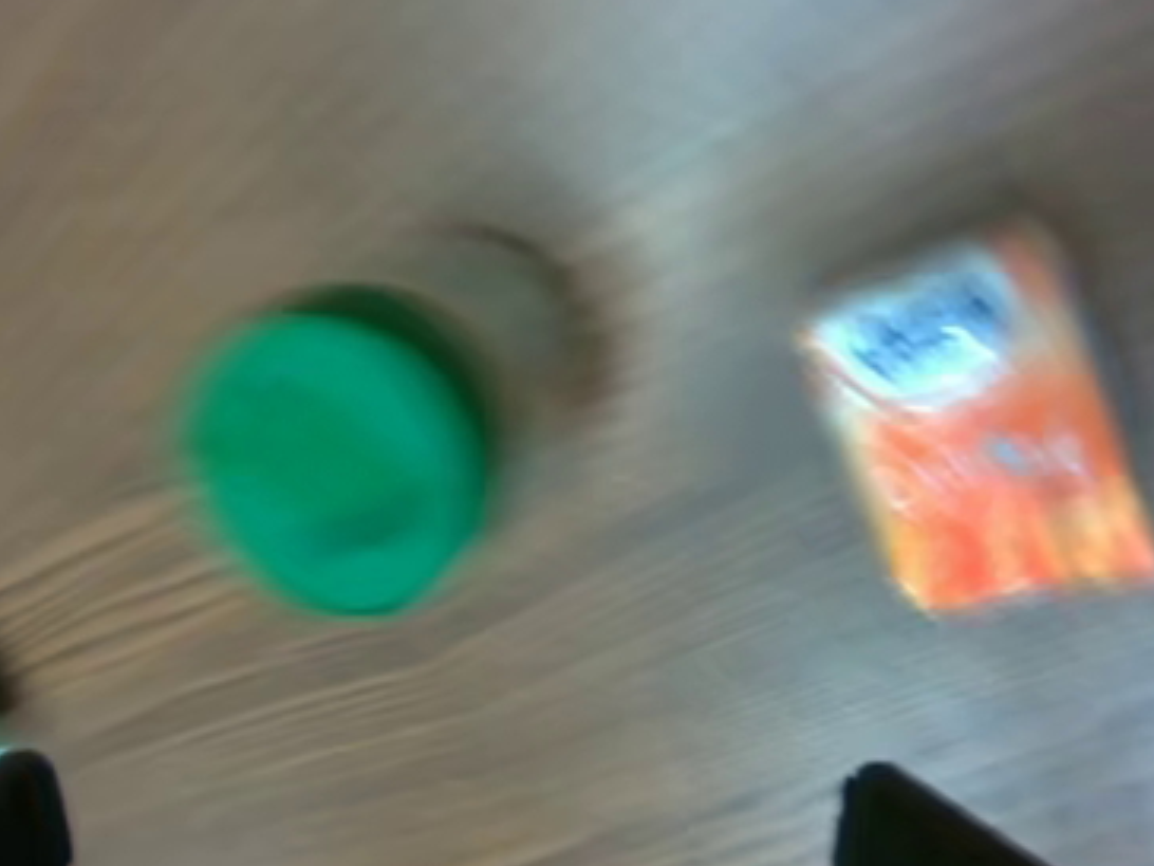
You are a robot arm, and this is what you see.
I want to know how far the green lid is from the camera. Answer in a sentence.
It's 19.8 centimetres away.
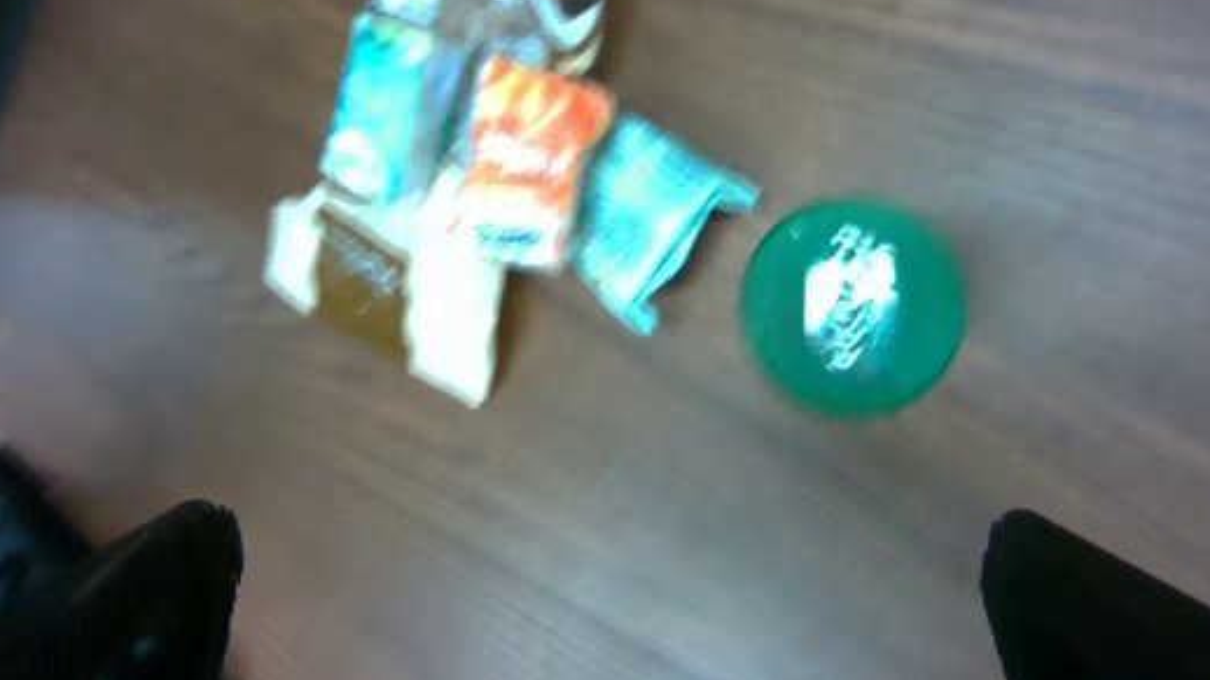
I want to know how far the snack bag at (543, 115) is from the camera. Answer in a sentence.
It's 28.6 centimetres away.
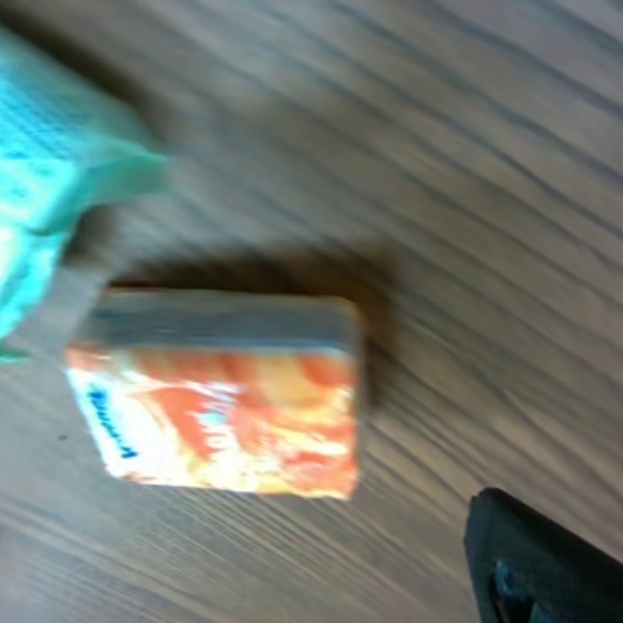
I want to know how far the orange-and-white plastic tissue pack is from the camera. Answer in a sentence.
It's 13.6 centimetres away.
